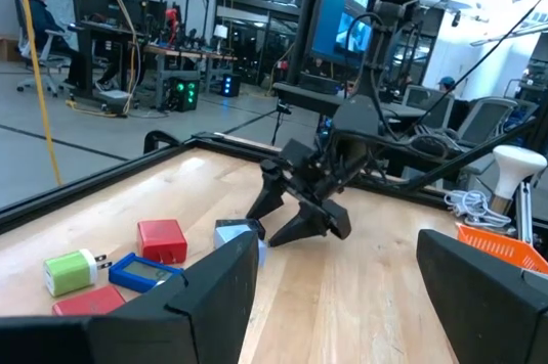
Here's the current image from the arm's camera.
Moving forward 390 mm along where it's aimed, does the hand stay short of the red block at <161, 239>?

No.

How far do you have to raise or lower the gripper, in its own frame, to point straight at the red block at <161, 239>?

It's 0.128 m down in the gripper's frame.

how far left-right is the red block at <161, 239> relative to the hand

0.171 m left or so.

